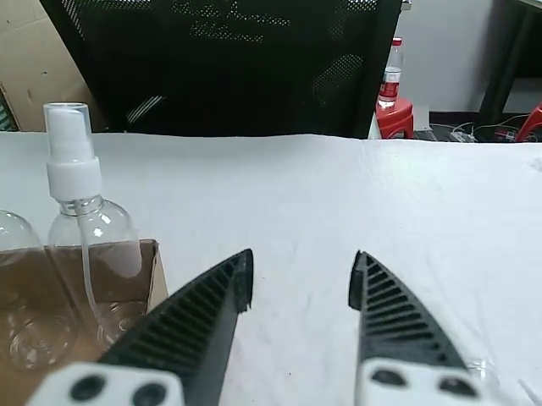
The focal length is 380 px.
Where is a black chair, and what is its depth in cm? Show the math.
Location: (221, 59)
Edges: (79, 69), (384, 69)
Size in pixels = 384 - 79 = 305 px
Actual size ≈ 45.2 cm
Distance from the camera = focal length · actual size / size in pixels = 380 · 45.2 / 305 = 56.3 cm
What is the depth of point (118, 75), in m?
0.567
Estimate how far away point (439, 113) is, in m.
1.985
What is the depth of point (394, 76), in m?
1.241
